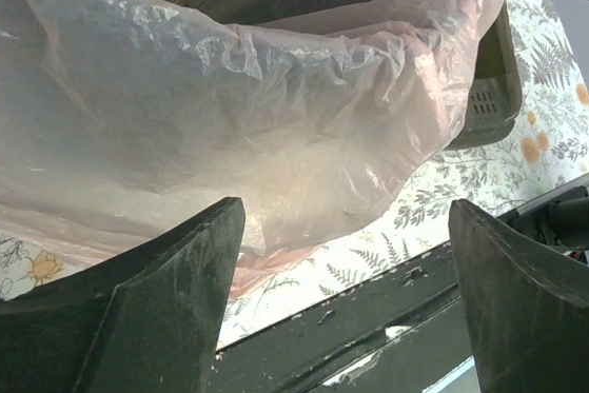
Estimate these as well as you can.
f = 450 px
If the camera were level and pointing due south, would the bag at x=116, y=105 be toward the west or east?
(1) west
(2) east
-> (2) east
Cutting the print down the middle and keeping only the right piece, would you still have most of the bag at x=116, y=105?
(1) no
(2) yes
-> (1) no
